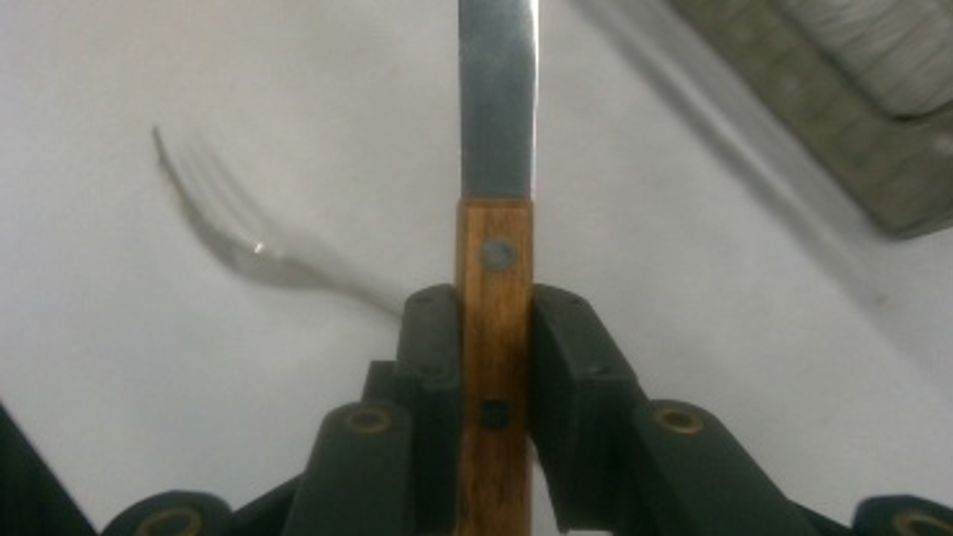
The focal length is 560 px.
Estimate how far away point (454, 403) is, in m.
0.071
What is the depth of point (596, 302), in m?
0.172
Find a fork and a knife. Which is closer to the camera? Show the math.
Fork: pixel (248, 240), depth ≈ 17.2 cm
Knife: pixel (508, 153), depth ≈ 8.7 cm
Depths: 8.7 < 17.2
Closer: knife
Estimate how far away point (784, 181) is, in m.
0.181
